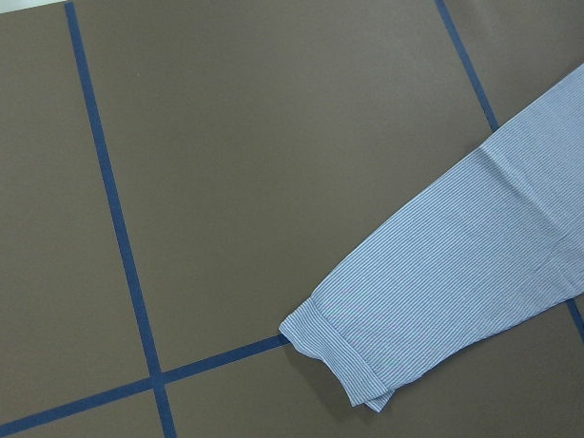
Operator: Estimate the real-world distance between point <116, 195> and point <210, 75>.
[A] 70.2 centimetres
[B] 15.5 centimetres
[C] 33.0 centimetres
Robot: B
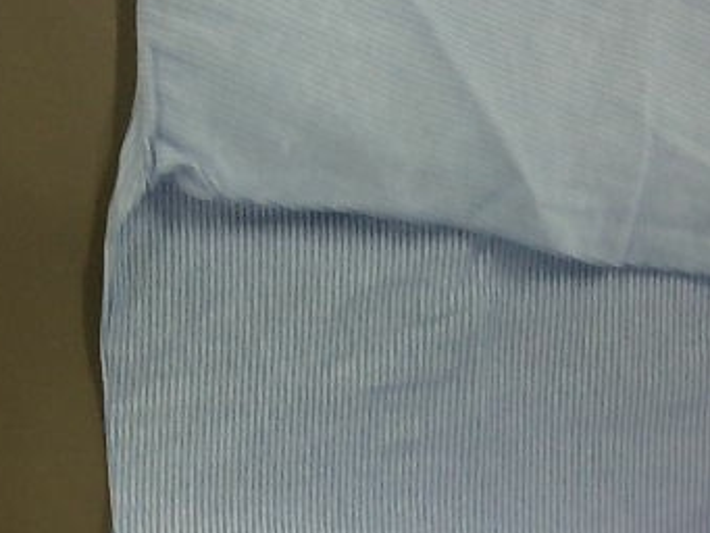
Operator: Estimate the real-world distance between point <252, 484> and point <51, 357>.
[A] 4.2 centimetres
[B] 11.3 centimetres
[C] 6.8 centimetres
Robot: C
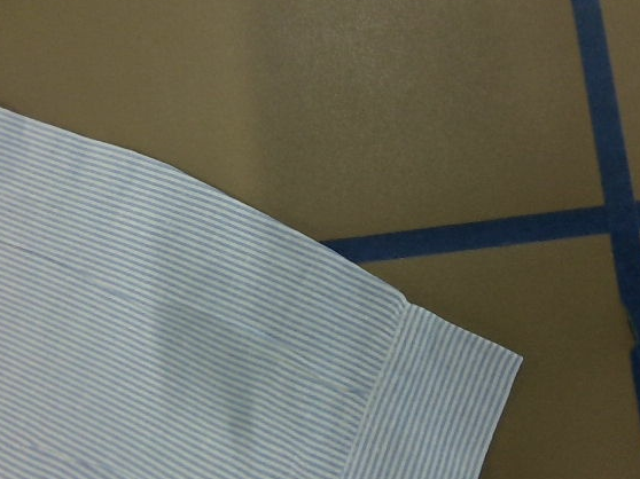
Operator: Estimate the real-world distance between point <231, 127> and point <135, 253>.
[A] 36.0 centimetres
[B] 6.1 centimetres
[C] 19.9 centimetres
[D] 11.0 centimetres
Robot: B
